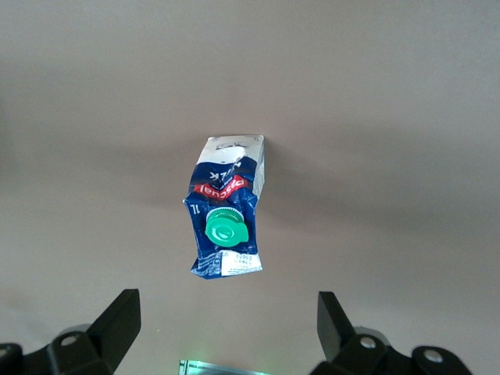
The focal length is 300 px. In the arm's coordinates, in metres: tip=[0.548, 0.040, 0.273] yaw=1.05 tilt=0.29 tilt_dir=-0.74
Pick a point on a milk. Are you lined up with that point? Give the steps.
Milk: at (226, 211)
Where the gripper would land: (243, 225)
Offset right in the picture ≈ -0.013 m
Offset up in the picture ≈ 0.007 m
Picture right, in the arm's axes = (cos(yaw), sin(yaw)) = (cos(1.05), sin(1.05)) = (0.498, 0.867)
Picture up, in the arm's axes = (-sin(yaw), cos(yaw)) = (-0.867, 0.498)
Move = offset right × picture right + offset up × picture up = -0.013 × (0.498, 0.867) + 0.007 × (-0.867, 0.498) = (-0.013, -0.008) m
Goal = tip + move = (0.548, 0.040) + (-0.013, -0.008) = (0.535, 0.032) m
Distance to move = √((-0.013)² + (-0.008)²) = 0.015 m
Lined up (within 0.02 m)? 0.015 < 0.02, so yes
